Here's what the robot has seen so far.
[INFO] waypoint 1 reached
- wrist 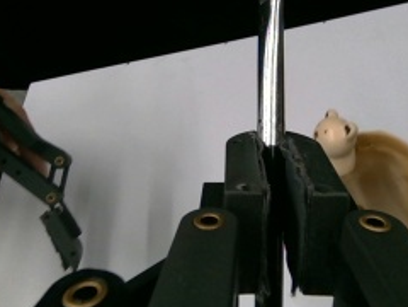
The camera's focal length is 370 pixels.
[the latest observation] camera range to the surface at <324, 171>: 3.2 inches
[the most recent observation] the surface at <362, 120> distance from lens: 13.5 inches
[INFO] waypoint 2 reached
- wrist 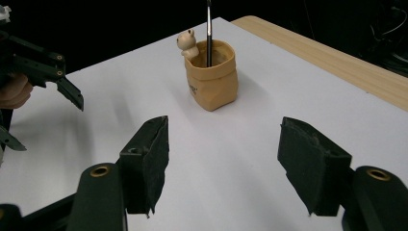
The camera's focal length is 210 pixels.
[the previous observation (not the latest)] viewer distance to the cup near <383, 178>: 10.1 inches
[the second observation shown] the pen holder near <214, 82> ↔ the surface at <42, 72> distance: 8.0 inches
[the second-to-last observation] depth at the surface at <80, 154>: 15.6 inches
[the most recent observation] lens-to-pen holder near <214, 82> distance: 10.9 inches
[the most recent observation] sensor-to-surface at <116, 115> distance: 13.7 inches
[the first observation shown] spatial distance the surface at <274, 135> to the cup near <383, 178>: 7.6 inches
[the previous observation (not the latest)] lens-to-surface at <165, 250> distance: 12.3 inches
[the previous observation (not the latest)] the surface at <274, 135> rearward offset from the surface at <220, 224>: 1.1 inches
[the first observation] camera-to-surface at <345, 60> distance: 15.6 inches
